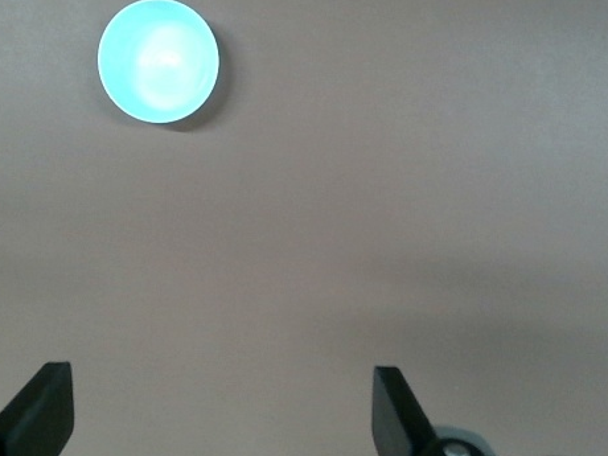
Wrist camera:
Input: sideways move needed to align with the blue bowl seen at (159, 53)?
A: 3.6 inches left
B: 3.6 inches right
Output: A: 3.6 inches left
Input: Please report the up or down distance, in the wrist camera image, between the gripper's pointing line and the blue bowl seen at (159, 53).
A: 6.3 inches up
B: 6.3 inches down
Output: A: 6.3 inches up
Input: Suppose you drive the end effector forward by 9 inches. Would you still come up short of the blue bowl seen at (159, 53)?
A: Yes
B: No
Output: A: Yes
